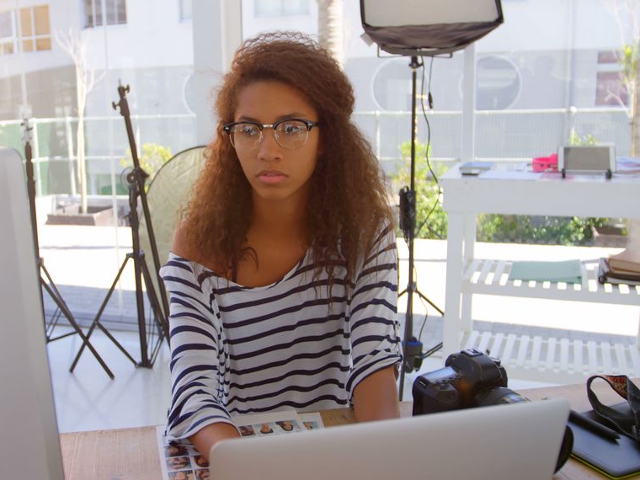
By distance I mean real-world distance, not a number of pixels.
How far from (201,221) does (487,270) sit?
6.40 ft

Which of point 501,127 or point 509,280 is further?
point 501,127

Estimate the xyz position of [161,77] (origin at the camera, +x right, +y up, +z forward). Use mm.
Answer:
(-869, 892, 3796)

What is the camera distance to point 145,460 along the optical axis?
1.02 meters

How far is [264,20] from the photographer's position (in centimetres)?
360

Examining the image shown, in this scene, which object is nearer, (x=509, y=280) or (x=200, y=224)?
(x=200, y=224)

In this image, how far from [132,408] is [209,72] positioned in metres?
1.57

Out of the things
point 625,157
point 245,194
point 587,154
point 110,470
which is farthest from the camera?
point 625,157

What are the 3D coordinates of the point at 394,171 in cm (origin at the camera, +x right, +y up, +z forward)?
(44, 41, 420)

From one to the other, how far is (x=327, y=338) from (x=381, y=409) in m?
0.22

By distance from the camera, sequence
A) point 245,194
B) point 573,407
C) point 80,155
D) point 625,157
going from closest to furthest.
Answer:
point 573,407 < point 245,194 < point 625,157 < point 80,155

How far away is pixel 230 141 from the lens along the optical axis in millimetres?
1439

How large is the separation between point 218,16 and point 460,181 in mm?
1440

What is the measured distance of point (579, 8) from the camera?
11.6 ft

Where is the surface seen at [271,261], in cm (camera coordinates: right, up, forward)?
(-10, -4, 139)

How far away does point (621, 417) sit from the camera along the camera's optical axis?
108 centimetres

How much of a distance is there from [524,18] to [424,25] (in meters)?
1.46

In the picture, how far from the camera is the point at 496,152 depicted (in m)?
3.84

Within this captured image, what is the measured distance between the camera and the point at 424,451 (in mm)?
600

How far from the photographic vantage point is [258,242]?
1395 millimetres

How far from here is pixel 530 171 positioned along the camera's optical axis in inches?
116

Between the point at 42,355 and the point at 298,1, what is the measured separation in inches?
133

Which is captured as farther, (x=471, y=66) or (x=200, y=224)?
(x=471, y=66)
